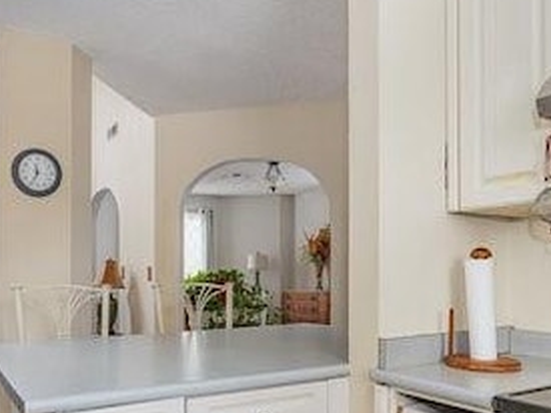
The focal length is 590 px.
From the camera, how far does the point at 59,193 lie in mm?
3347

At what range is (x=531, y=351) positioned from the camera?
5.87 feet

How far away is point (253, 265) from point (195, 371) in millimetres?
8786

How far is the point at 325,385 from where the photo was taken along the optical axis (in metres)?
1.58

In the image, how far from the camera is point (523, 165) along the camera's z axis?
1.56m

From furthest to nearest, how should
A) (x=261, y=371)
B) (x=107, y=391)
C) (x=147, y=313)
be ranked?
(x=147, y=313) > (x=261, y=371) > (x=107, y=391)

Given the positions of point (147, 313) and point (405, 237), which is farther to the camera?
point (147, 313)

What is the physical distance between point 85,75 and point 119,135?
133 inches

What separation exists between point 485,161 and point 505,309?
523mm

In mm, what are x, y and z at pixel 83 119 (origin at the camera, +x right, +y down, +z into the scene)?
(-1175, -516, 3529)

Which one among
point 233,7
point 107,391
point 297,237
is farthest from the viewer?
point 297,237

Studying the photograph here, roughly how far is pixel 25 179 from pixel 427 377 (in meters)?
2.65

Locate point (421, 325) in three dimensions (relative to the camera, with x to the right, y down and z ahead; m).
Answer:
(0.40, 0.34, 1.66)

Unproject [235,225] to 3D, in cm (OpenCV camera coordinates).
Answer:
(-76, 38, 1057)

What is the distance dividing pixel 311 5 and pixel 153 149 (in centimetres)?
307

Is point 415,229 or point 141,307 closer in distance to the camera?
point 415,229

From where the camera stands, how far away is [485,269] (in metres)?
1.57

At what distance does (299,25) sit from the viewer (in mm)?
3271

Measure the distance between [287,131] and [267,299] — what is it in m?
4.41

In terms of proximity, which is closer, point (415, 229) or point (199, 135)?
point (415, 229)

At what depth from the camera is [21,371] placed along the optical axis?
1.44 metres

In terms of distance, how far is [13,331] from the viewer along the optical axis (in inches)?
125

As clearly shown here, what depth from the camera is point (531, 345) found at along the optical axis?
5.89 ft
